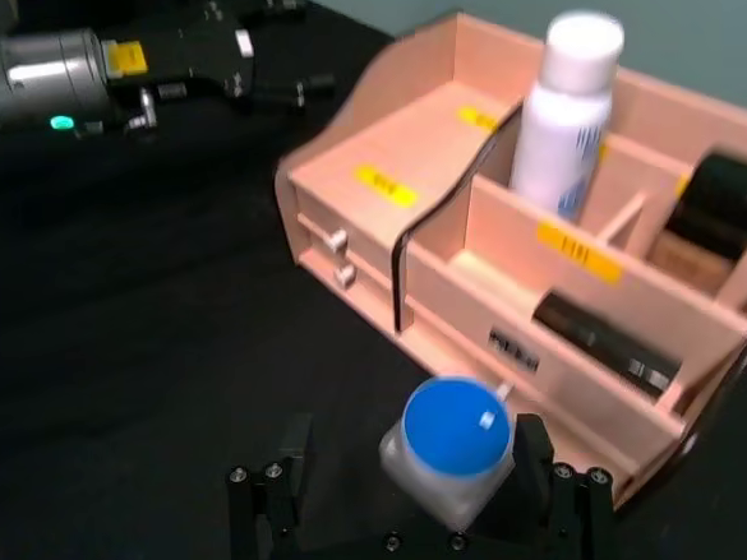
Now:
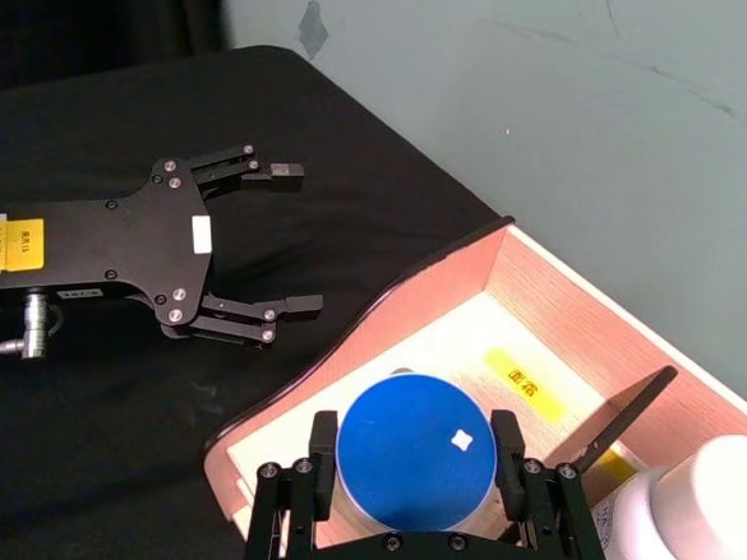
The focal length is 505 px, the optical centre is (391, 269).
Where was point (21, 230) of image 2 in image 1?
[127, 49]
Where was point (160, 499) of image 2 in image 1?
[242, 259]
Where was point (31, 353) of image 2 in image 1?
[151, 125]
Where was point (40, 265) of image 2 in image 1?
[145, 69]
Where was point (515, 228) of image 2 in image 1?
[464, 16]
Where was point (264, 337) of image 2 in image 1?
[299, 102]
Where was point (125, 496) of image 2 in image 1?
[218, 261]
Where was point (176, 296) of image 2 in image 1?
[236, 77]
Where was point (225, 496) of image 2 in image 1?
[289, 230]
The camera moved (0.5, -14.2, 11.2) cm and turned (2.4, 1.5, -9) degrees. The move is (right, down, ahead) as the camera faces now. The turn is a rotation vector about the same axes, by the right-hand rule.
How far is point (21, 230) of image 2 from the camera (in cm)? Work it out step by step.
Match in image 1: (127, 49)
Lens distortion: small
With the camera's turn undone = (127, 49) rotated by (-2.4, -1.5, 9) degrees = (151, 32)
Parallax in y = 32 − 230 = -198 px
Pixels from centre = 32 − 269 = -237 px
Depth = (focal length × move down − pixels from centre × move ahead) / parallax = (505 × (-14.2) − (-237) × 11.2) / (-198) = (-7171 − (-2654.4)) / (-198) = -4516.6 / (-198) = 22.8 cm
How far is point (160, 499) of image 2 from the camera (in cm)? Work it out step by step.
Match in image 1: (242, 259)
Lens distortion: small
With the camera's turn undone = (242, 259) rotated by (-2.4, -1.5, 9) degrees = (229, 256)
Parallax in y = 256 − 499 = -243 px
Pixels from centre = 256 − 269 = -13 px
Depth = (focal length × move down − pixels from centre × move ahead) / parallax = (505 × (-14.2) − (-13) × 11.2) / (-243) = (-7171 − (-145.6)) / (-243) = -7025.4 / (-243) = 28.9 cm
